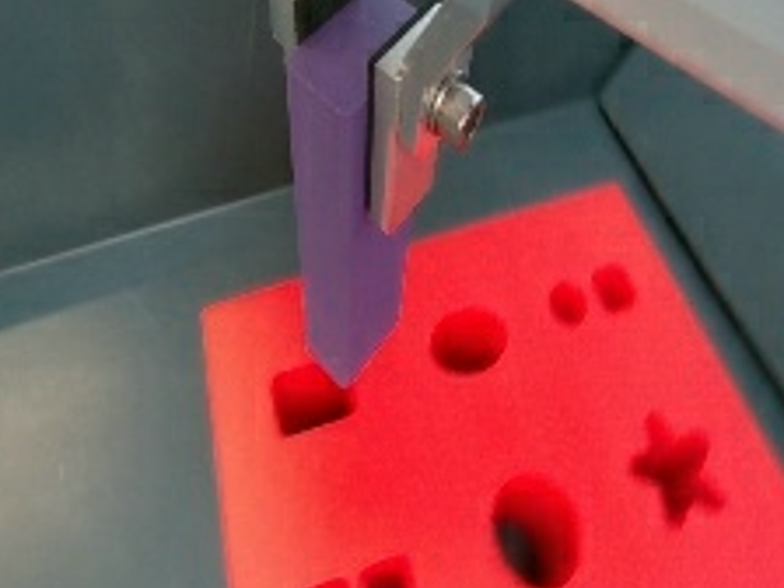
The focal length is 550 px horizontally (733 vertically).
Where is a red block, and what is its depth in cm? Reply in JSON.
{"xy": [551, 495], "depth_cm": 23.2}
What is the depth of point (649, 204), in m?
0.355
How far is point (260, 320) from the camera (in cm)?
26.6
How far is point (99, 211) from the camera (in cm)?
34.1
